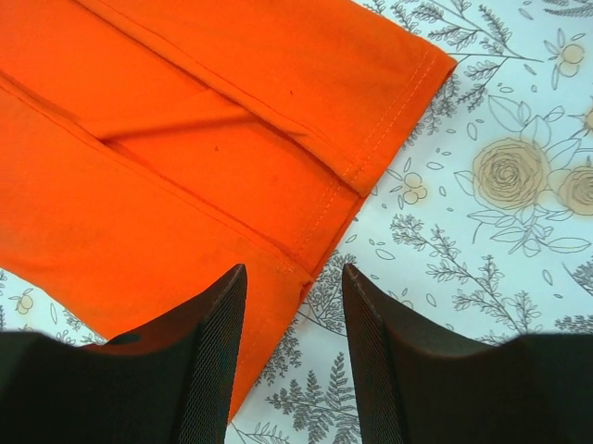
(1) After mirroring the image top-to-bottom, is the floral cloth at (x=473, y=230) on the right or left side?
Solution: right
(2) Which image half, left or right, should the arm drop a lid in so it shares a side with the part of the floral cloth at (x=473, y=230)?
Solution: right
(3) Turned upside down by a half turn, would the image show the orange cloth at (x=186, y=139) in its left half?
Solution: no
